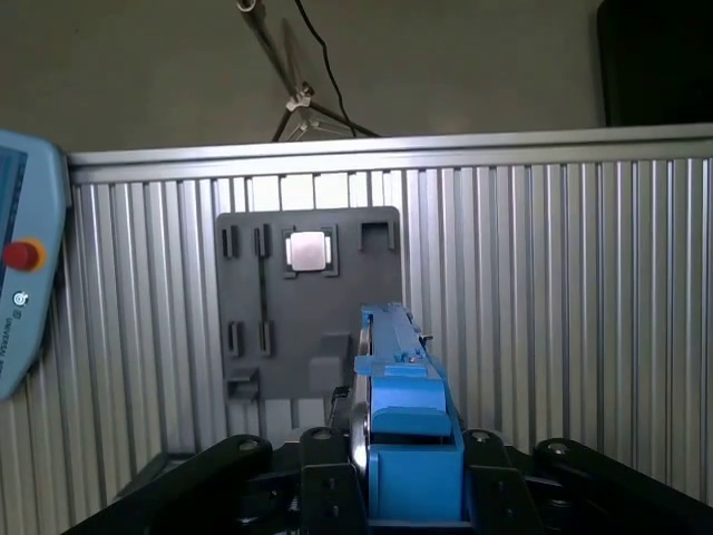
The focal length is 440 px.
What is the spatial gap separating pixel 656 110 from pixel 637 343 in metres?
0.992

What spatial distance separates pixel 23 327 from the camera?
0.486 metres

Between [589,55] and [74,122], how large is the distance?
5.218 feet

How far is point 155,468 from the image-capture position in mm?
493

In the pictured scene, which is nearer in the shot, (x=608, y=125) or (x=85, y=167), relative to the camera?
(x=85, y=167)

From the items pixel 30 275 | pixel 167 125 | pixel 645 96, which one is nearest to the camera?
pixel 30 275

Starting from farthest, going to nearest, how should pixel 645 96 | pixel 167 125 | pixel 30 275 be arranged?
1. pixel 167 125
2. pixel 645 96
3. pixel 30 275

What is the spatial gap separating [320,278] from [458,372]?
195 millimetres

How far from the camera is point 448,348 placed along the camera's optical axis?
20.20 inches

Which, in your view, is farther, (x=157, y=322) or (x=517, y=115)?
(x=517, y=115)

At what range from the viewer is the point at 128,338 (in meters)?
0.513

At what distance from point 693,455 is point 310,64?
4.223 ft

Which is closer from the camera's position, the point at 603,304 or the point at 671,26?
the point at 603,304

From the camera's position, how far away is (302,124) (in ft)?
3.914

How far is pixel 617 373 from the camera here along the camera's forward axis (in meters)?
0.507

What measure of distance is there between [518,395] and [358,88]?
1.083 meters

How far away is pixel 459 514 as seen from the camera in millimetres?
104

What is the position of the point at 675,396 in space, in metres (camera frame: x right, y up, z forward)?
(0.371, -0.142, 0.506)

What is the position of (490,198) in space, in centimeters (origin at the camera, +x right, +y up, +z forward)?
(15.7, 8.7, 51.4)

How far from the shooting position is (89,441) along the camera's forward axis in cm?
51.9

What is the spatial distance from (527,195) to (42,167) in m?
0.543

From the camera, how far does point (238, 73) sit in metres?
1.340

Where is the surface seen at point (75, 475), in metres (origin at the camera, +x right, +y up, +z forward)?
(-0.337, -0.242, 0.523)
